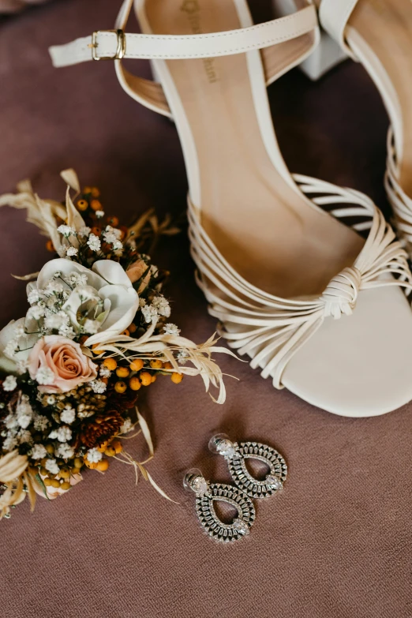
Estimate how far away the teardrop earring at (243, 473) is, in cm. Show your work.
Endpoints: (219, 433), (266, 497)
Actual size ≈ 3.8 cm
Size in pixels = √((266 − 219)² + (497 − 433)²) = 79 px
Focal length ≈ 610 px
Distance = focal length × actual size ÷ size in pixels = 610 × 3.8 ÷ 79 = 29.3 cm
